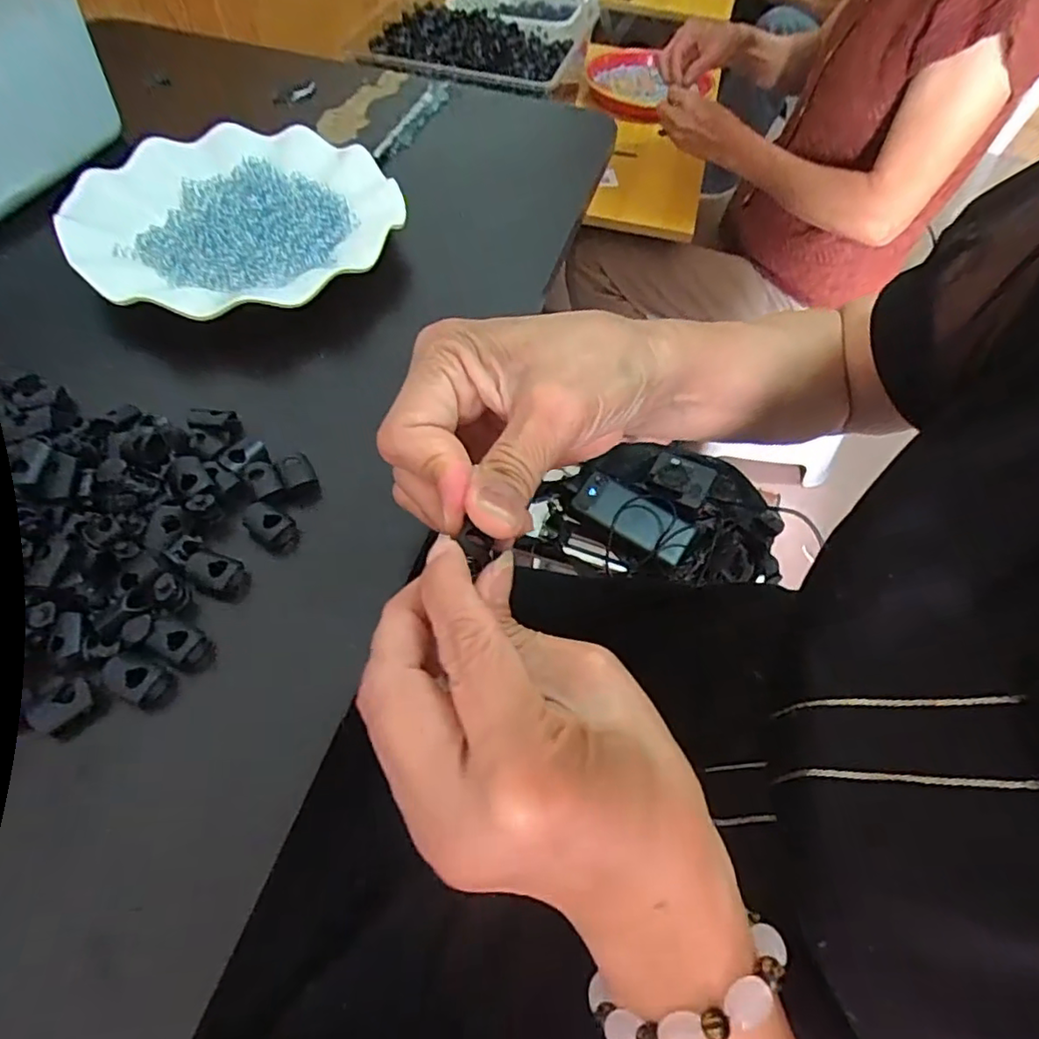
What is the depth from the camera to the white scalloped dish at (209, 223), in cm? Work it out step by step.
Edge pixels: (60, 245), (403, 194)
True span across the line of sight ≈ 21.0 cm
Span in the image = √((403 − 60)² + (245 − 194)²) = 347 px
Focal length ≈ 620 px
Distance = focal length × true span ÷ span in the image = 620 × 21.0 ÷ 347 = 37.5 cm
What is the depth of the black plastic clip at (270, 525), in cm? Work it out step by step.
Edge pixels: (245, 508), (296, 547)
True span across the line of sight ≈ 2.8 cm
Span in the image = √((296 − 245)² + (547 − 508)²) = 64 px
Distance = focal length × true span ÷ span in the image = 620 × 2.8 ÷ 64 = 27.1 cm
